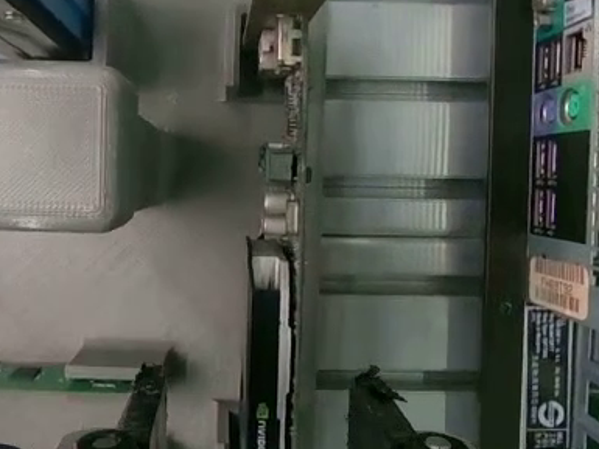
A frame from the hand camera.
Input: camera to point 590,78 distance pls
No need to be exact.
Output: 20 cm
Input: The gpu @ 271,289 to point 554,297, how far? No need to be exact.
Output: 11 cm
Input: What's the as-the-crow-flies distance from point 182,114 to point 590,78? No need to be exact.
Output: 14 cm
